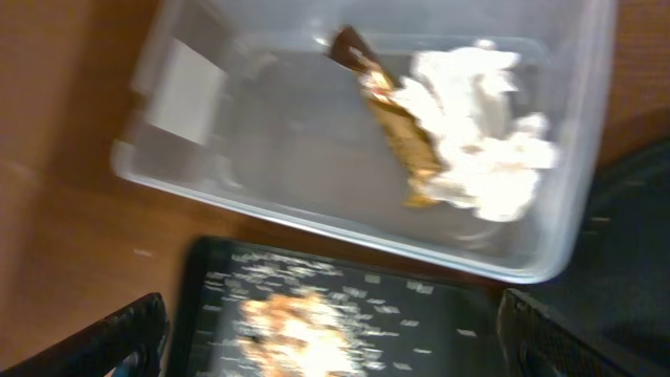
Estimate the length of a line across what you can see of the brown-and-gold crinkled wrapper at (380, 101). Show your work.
True span: about 16.2 cm
Opposite edges: (343, 29), (433, 204)
Apparent span = sqrt((433 - 343)^2 + (204 - 29)^2) = 197 px
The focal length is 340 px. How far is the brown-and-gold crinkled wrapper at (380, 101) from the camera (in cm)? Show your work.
Depth = focal length * true span / apparent span = 340 * 16.2 / 197 = 28.0 cm
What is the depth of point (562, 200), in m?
0.165
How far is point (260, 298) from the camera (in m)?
0.323
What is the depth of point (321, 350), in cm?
28.9
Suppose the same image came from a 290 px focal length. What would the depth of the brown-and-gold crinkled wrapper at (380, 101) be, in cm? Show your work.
Depth = focal length * true span / apparent span = 290 * 16.2 / 197 = 23.8 cm
